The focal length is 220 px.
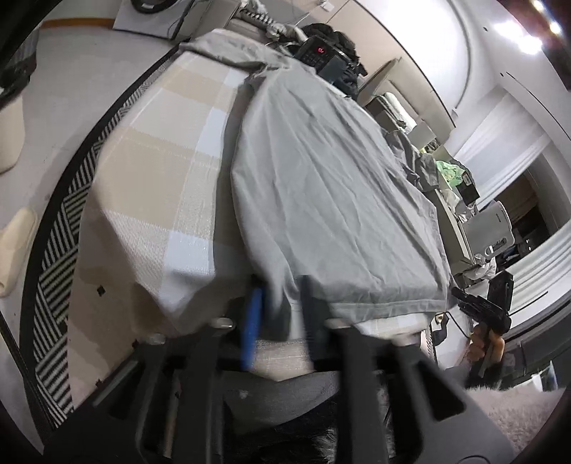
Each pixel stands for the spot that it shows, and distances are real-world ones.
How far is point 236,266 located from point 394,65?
3.46 meters

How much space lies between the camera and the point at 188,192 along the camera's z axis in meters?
0.15

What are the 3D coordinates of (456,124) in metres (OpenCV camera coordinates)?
(3.503, -2.035, 2.982)

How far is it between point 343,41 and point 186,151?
8.215ft

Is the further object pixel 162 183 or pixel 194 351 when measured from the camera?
pixel 162 183

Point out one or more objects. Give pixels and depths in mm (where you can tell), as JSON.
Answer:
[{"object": "beige-and-white checked cloth", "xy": [160, 178], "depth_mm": 144}, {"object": "grey garment", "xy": [321, 178], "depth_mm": 294}, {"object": "red display", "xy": [320, 50], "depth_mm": 1056}, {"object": "striped rug", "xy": [64, 250]}]

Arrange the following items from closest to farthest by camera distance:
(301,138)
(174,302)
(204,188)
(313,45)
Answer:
(174,302) → (204,188) → (301,138) → (313,45)

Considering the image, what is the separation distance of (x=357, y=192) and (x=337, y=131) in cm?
17.0

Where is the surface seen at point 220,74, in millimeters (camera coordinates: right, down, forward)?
(-94, -241, 280)

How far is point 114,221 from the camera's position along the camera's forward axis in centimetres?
10.9

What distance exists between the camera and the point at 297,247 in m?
0.20

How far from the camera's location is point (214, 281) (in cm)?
13.6

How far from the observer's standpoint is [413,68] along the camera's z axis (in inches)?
85.49

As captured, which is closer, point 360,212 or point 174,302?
point 174,302

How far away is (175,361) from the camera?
65mm

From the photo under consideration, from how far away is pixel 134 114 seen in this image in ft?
0.49

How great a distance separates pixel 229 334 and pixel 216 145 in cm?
17.2

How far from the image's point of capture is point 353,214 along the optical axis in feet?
0.97
